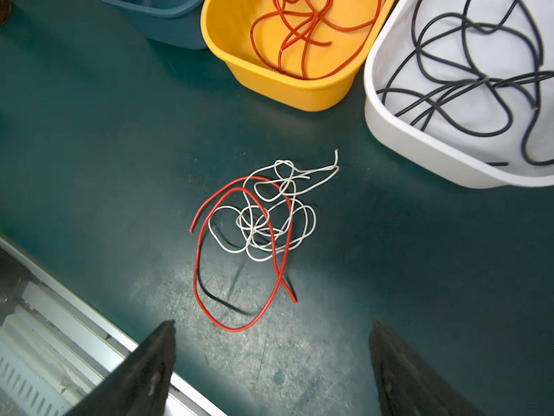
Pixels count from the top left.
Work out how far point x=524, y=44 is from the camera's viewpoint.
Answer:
approximately 24.1 centimeters
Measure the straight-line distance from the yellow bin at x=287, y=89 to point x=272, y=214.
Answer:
approximately 11.7 centimeters
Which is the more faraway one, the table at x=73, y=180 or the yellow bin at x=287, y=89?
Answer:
the table
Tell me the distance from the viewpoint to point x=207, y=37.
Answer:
approximately 21.7 centimeters
